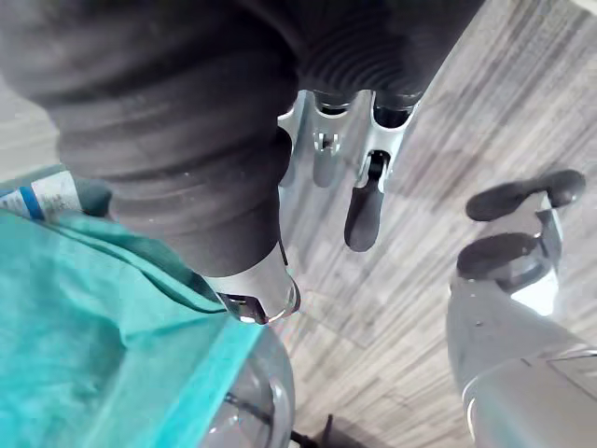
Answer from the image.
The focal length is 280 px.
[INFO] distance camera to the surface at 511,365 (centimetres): 19.3
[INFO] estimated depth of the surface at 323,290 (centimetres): 92.0
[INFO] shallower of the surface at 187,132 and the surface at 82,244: surface at 187,132
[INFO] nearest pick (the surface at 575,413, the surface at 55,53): surface at 55,53
